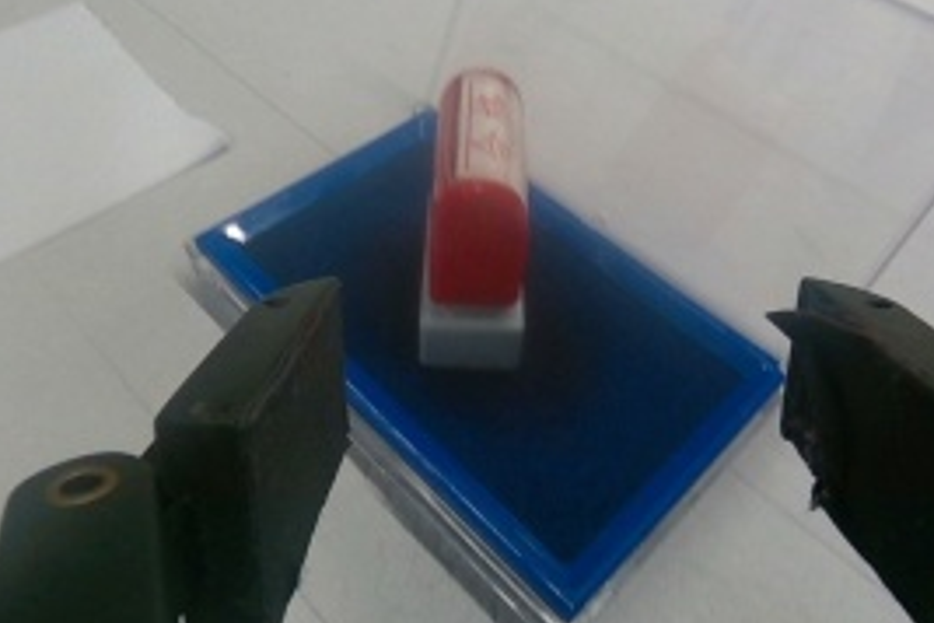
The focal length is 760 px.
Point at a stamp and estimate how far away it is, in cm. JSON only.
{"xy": [477, 222], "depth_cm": 14.7}
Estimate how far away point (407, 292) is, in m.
0.194
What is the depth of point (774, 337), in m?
0.213
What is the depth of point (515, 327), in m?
0.170
